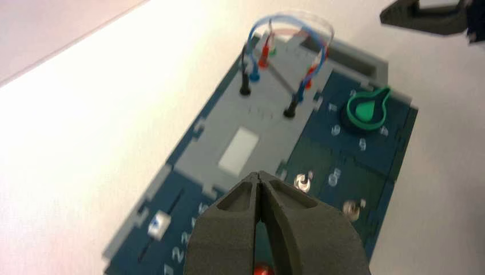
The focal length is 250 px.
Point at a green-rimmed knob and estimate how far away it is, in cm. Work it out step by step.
Position in the image: (364, 112)
Opposite edges: (346, 103), (386, 110)
Size in the image = √((386 − 346)² + (110 − 103)²) = 41 px
Real size ≈ 4.2 cm
Depth = focal length × real size / size in the image = 250 × 4.2 / 41 = 25.6 cm
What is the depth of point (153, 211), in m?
0.236
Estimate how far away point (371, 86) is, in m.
0.298
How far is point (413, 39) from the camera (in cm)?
44.1
